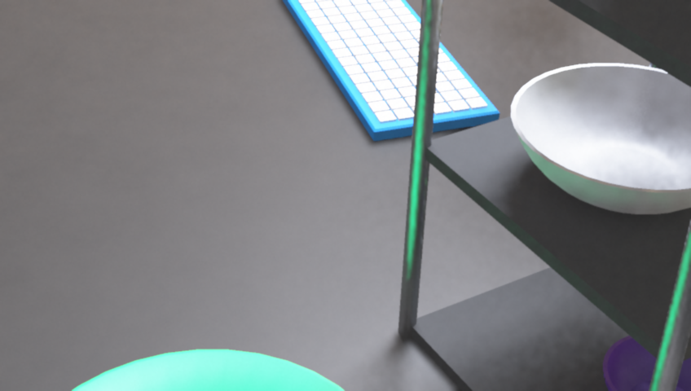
What's the camera depth reading for the keyboard at pixel column 386, row 65? Report lengths in cm.
119 centimetres.
How much distance separates the camera from the bowl at pixel column 610, row 135? Report lengths in cm.
79 centimetres.
What's the range from the camera to pixel column 569, row 18? Report lengths in cm.
133 centimetres.
How far does pixel column 504, row 213 lie from the point of view of this shot? Report lengths in cm.
72 centimetres.
which one closer to camera, pixel column 59, row 10 or pixel column 236, row 356?
Pixel column 236, row 356.
